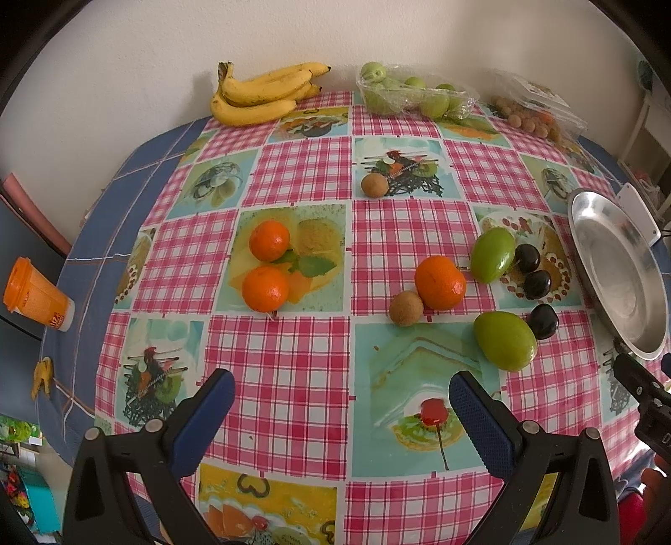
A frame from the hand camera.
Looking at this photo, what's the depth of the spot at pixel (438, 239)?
21.9 centimeters
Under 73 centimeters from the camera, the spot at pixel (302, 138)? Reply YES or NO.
YES
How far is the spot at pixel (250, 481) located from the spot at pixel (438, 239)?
25.4 centimeters
